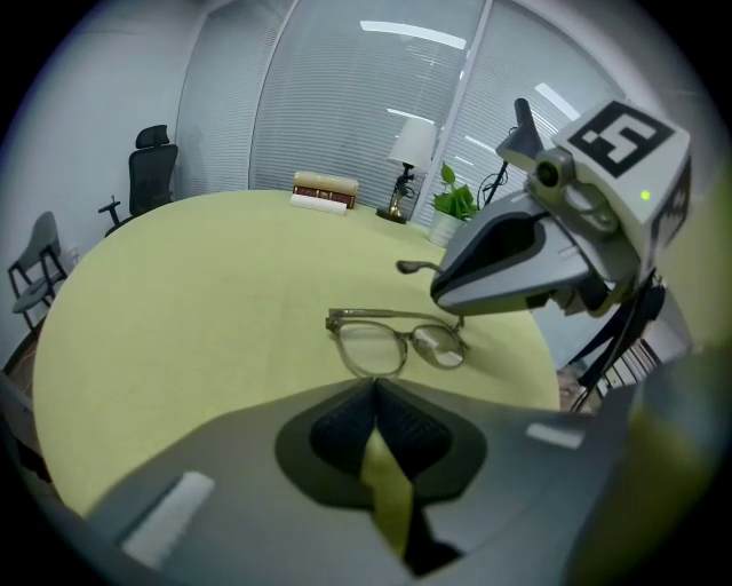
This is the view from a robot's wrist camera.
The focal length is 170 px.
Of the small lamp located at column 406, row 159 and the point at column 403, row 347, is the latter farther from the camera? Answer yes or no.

no

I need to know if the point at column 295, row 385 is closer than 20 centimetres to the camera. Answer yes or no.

yes

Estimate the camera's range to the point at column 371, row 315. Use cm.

17 centimetres

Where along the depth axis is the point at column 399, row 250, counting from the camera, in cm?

36 centimetres

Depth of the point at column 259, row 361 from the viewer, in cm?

11 centimetres

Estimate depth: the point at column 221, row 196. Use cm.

42 centimetres

